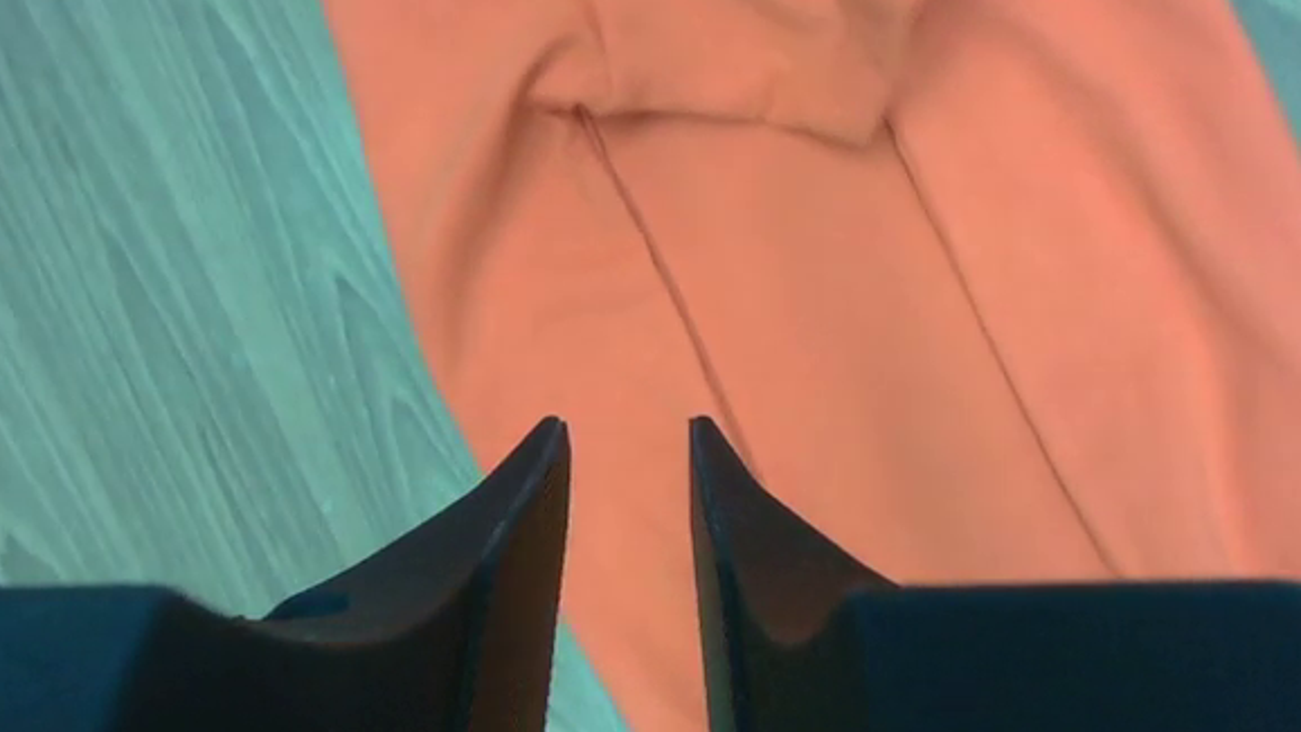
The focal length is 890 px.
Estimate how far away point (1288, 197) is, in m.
0.234
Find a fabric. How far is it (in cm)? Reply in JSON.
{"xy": [829, 115], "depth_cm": 25.6}
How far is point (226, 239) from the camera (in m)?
0.300
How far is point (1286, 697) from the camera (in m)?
0.031
